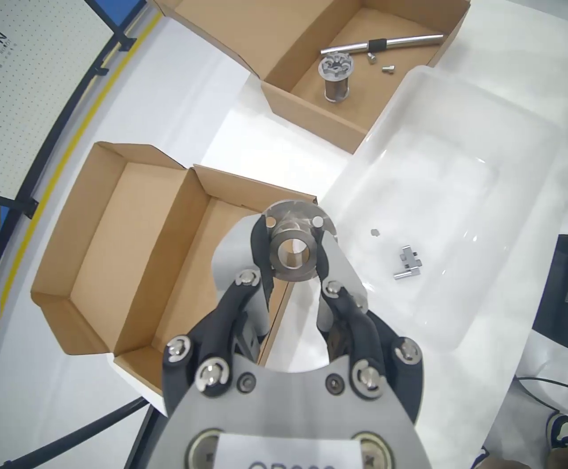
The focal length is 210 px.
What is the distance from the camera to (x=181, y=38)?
1416 mm

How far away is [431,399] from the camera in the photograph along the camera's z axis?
0.868 feet

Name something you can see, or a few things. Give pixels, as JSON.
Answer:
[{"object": "flanged metal bushing", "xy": [292, 249]}]

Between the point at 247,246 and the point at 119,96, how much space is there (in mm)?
2002

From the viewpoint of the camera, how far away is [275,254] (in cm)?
13.4

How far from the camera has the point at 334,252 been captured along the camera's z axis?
0.367ft

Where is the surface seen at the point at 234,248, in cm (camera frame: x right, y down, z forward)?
(-2.2, 0.6, 10.9)

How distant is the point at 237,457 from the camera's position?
0.046m

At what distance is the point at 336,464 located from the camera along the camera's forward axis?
4.4 centimetres

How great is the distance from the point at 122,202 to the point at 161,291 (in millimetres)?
183

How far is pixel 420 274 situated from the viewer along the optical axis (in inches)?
11.74

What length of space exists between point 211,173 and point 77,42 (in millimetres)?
1438

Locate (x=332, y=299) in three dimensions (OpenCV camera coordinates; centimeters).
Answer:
(2.3, 2.6, 8.8)

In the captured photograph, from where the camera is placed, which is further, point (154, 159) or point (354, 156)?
point (154, 159)

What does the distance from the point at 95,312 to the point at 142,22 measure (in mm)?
2353

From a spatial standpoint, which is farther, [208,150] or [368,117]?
[208,150]

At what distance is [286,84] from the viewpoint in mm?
371

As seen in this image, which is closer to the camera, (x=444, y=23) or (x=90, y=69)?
(x=444, y=23)
